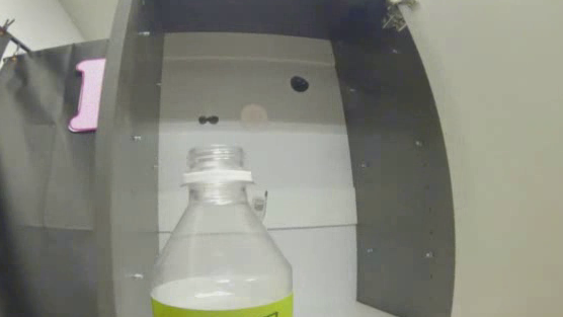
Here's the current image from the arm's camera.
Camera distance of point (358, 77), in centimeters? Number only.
59.4
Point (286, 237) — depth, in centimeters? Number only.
55.1
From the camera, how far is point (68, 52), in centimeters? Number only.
104.9
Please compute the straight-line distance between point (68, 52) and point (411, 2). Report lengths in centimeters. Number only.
125.3
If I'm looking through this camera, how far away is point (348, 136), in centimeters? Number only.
64.1
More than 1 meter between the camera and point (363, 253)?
no
